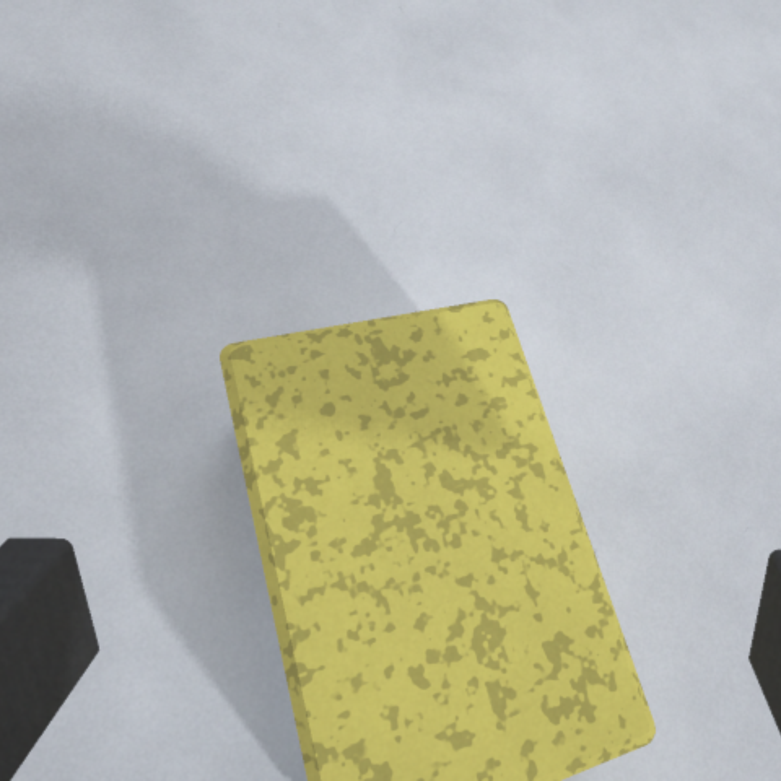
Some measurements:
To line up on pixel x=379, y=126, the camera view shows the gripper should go up.
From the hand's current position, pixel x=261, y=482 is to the left.
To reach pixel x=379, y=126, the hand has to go left.
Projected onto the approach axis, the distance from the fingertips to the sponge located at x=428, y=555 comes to 0.026 m.
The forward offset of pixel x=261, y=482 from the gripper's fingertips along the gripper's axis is 0.030 m.
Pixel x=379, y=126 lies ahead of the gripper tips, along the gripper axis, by 0.145 m.
